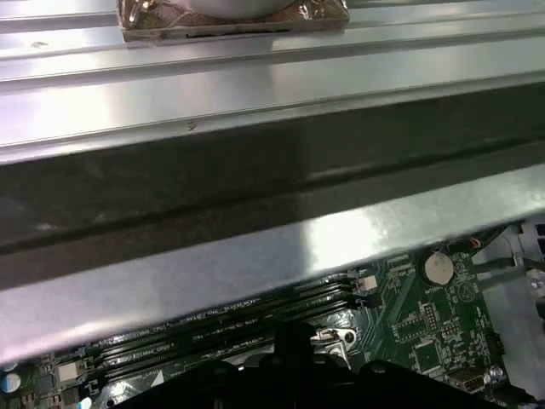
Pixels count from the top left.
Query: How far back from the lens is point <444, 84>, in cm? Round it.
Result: Looks like 27cm.
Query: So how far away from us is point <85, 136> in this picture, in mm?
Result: Roughly 204mm.
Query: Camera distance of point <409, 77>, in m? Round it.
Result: It's about 0.26m away.
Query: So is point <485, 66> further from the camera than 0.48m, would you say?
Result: No.
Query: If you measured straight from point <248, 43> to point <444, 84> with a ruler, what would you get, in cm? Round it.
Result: Around 16cm, point to point.
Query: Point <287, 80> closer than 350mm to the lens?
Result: Yes.
